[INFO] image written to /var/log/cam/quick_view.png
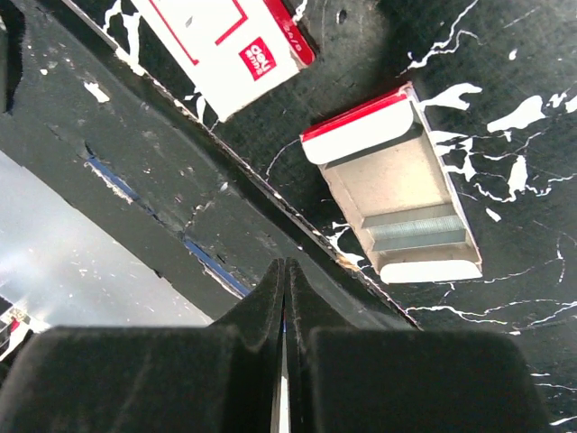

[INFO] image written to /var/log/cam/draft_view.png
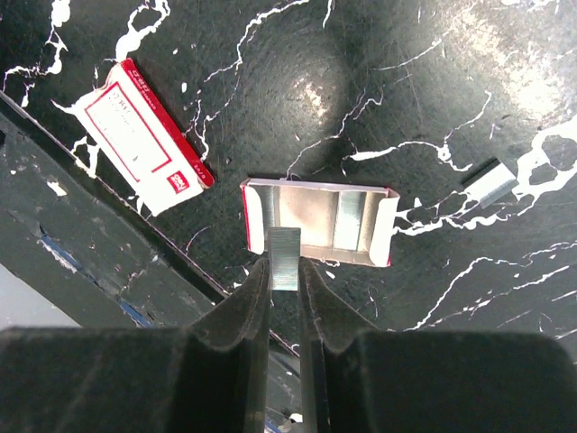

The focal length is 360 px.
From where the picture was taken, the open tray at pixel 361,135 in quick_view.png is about 11.0 centimetres away.
